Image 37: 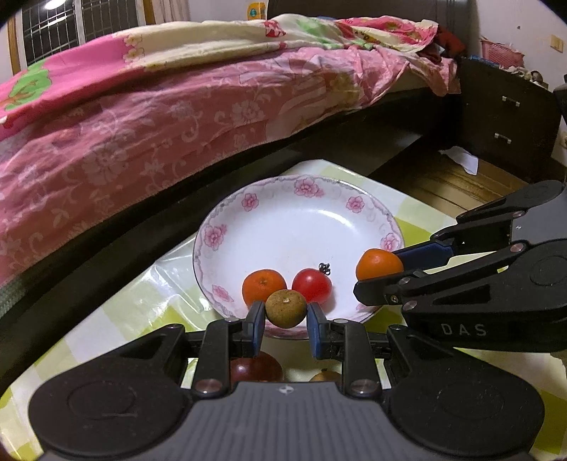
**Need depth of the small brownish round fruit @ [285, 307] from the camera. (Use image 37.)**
15.0 centimeters

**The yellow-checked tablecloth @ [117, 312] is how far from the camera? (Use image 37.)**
20.4 centimeters

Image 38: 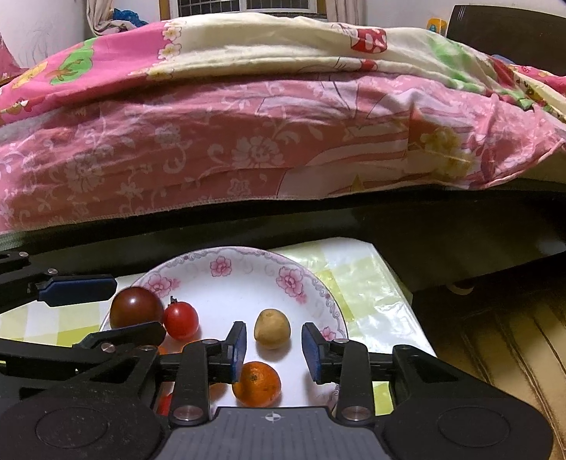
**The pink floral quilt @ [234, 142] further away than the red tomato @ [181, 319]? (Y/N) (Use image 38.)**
Y

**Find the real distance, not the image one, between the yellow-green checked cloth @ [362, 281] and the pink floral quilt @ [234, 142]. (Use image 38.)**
16.0 centimeters

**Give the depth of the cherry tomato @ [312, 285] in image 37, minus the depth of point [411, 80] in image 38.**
-7.2 centimeters

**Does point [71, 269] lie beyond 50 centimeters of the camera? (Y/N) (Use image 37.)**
N

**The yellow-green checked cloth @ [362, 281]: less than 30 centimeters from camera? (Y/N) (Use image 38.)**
Y

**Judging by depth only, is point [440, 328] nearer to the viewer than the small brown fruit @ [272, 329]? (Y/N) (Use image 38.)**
N

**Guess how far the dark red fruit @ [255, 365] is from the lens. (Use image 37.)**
14.9 centimeters

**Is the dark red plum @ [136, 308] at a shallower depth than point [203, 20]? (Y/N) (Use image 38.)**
Y

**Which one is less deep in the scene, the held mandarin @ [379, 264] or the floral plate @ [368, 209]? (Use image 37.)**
the held mandarin

